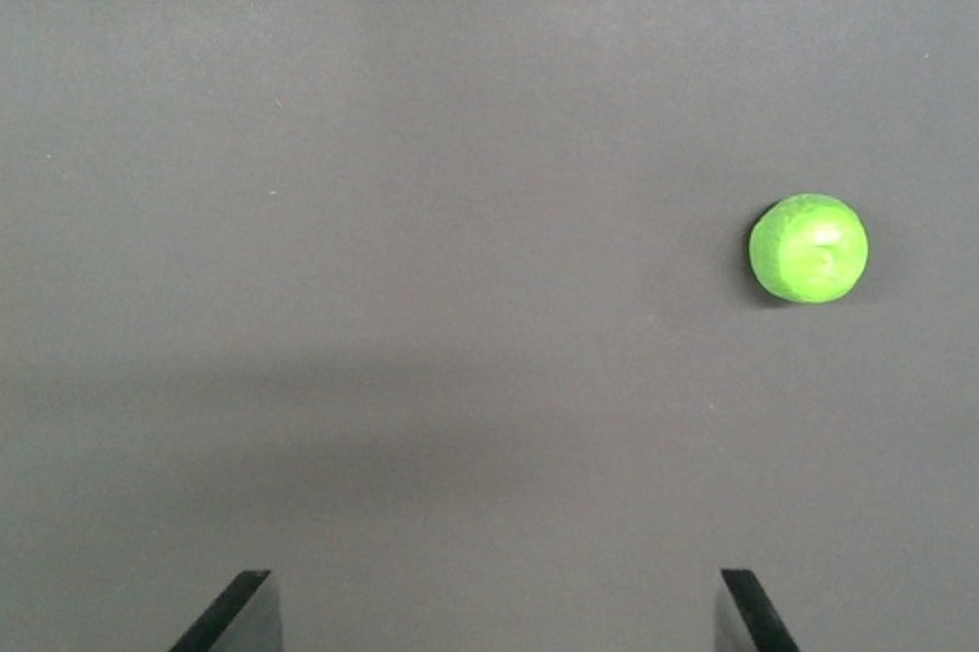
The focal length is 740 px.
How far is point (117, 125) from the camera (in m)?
0.52
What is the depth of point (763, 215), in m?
0.53
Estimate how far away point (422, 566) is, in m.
0.61
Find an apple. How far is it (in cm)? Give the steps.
Pixel: (809, 248)
Edge pixels: (748, 249), (868, 249)
Size in pixels = 868 − 748 = 120 px
Physical size ≈ 7.7 cm
Distance from the camera = focal length × physical size ÷ size in pixels = 740 × 7.7 ÷ 120 = 47.5 cm
